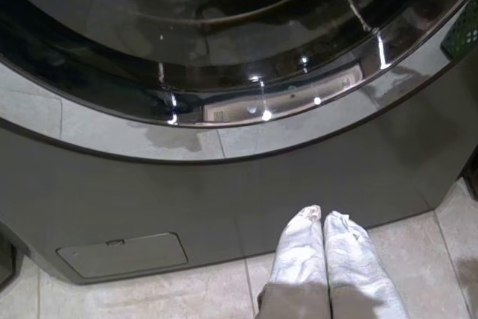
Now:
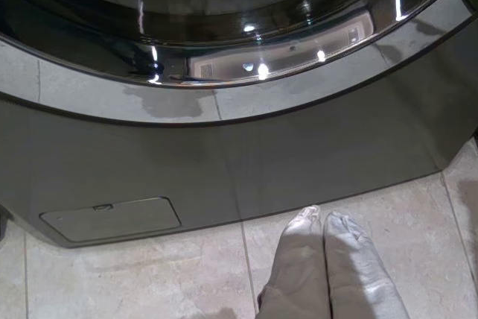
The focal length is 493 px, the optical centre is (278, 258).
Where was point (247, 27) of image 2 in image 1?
[252, 77]
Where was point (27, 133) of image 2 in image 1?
[52, 170]
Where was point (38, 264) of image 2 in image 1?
[50, 301]
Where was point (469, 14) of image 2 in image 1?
[448, 61]
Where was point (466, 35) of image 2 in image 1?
[447, 81]
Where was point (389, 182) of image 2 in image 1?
[384, 220]
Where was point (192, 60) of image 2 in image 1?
[206, 107]
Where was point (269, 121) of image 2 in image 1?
[270, 160]
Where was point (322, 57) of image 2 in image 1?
[317, 101]
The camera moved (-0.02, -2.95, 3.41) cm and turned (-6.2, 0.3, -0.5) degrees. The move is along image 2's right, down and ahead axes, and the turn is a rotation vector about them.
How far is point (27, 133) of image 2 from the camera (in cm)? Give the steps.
Same point in image 1: (52, 170)
Lens distortion: small
With the camera's turn undone = (52, 170) rotated by (6.2, -0.3, 0.5) degrees = (44, 111)
Shift in y = 111 − 133 = -22 px
Pixels from centre = 111 − 258 = -147 px
Depth = (focal length × move down − pixels from centre × move ahead) / shift = (493 × (-2.95) − (-147) × 3.41) / (-22) = (-1454.35 − (-501.27)) / (-22) = -953.08 / (-22) = 43.3 cm
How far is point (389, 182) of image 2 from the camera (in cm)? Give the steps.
Same point in image 1: (384, 220)
Lens distortion: small
With the camera's turn undone = (384, 220) rotated by (6.2, -0.3, 0.5) degrees = (383, 167)
Shift in y = 167 − 182 = -15 px
Pixels from centre = 167 − 258 = -91 px
Depth = (focal length × move down − pixels from centre × move ahead) / shift = (493 × (-2.95) − (-91) × 3.41) / (-15) = (-1454.35 − (-310.31)) / (-15) = -1144.04 / (-15) = 76.3 cm
